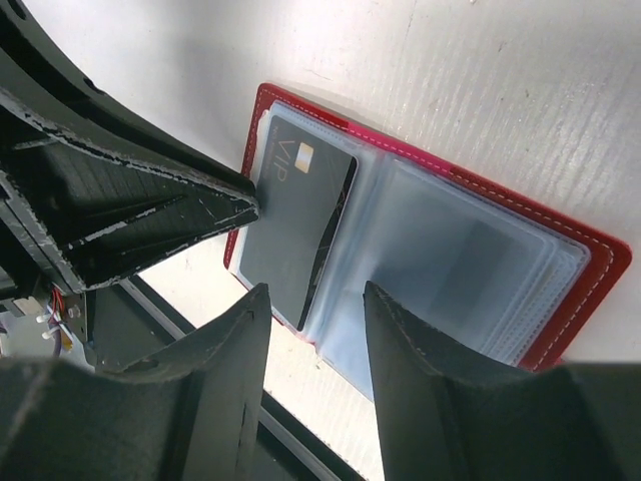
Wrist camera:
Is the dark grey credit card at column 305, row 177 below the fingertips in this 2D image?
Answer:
no
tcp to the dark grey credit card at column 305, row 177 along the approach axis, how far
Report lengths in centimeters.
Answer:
4.9 centimeters
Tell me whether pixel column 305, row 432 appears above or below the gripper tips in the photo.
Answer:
below
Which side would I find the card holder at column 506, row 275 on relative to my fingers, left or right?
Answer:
right
